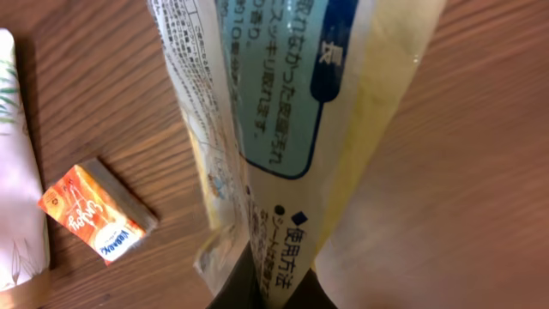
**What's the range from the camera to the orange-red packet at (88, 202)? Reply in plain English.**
From the lens, the orange-red packet at (88, 202) is about 20.5 cm away.

